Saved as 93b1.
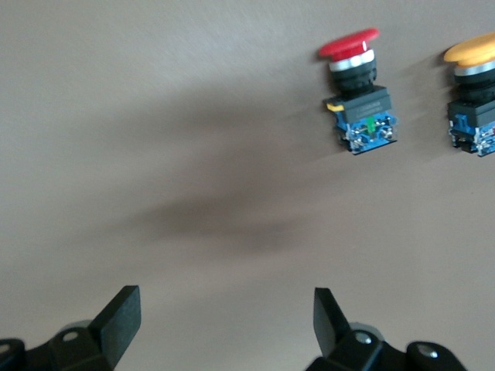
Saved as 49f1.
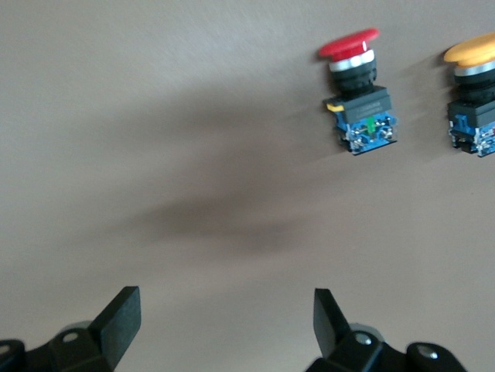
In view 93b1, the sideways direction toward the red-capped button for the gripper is right.
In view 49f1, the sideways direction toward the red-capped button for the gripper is right.
